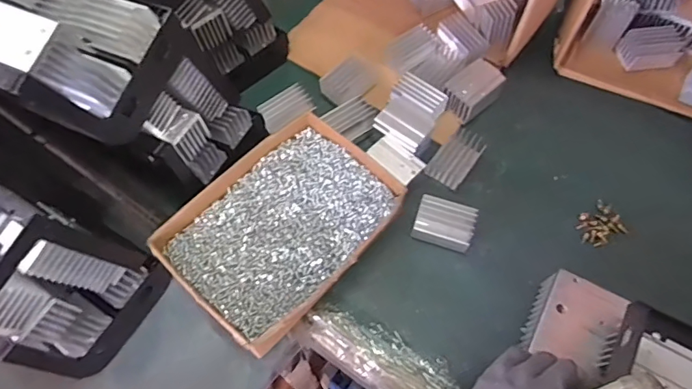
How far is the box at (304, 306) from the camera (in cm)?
45.9
